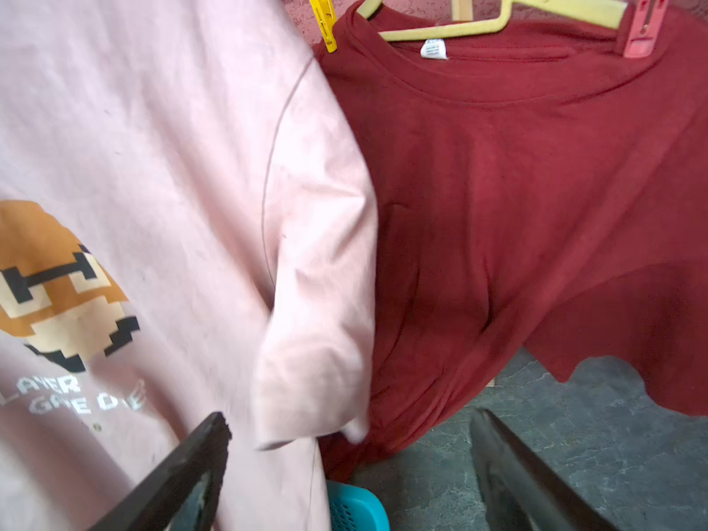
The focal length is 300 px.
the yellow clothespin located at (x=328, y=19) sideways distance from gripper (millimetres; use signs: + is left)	22
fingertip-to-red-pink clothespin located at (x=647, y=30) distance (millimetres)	254
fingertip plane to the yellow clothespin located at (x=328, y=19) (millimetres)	348
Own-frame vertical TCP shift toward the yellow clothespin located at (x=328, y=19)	up
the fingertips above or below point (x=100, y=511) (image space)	above
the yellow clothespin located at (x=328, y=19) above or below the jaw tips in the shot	above
